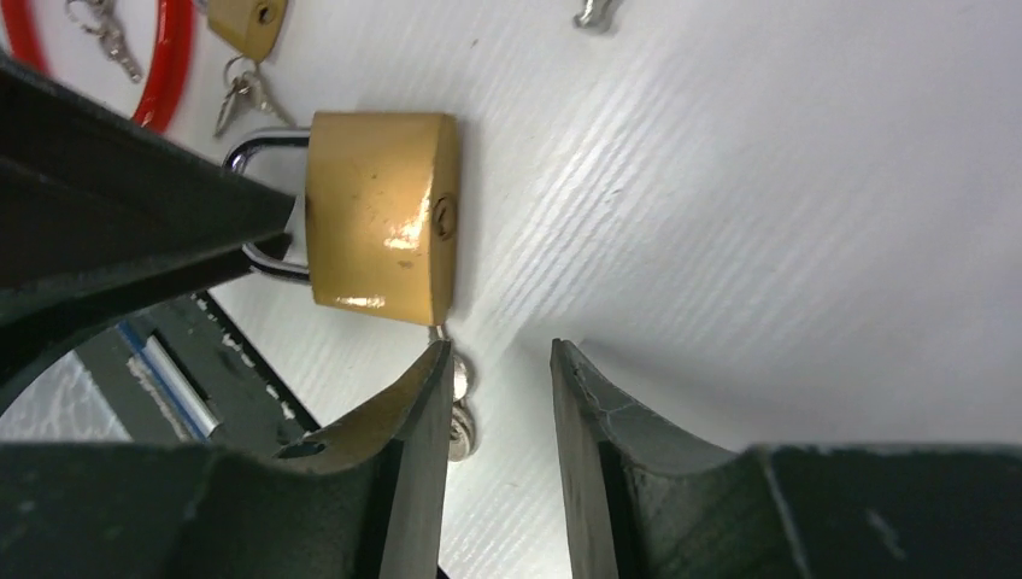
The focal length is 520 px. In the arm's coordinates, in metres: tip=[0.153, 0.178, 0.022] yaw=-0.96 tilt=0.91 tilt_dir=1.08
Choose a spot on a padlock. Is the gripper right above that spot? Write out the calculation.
Padlock: pixel (380, 217)
Going straight down, the gripper lands at: (530, 340)
Gap right in the image ≈ -0.043 m
Gap up in the image ≈ 0.038 m
Image right, in the arm's axes = (cos(yaw), sin(yaw)) = (cos(-0.96), sin(-0.96)) = (0.574, -0.819)
Image up, in the arm's axes = (-sin(yaw), cos(yaw)) = (0.819, 0.574)
Move = gap right × image right + gap up × image up = -0.043 × (0.574, -0.819) + 0.038 × (0.819, 0.574) = (0.006, 0.057) m
Target = tip + move = (0.153, 0.178) + (0.006, 0.057) = (0.159, 0.235) m
Length of the move = √(0.006² + 0.057²) = 0.057 m
Lined up (within 0.02 m)? 0.057 ≥ 0.02, so no
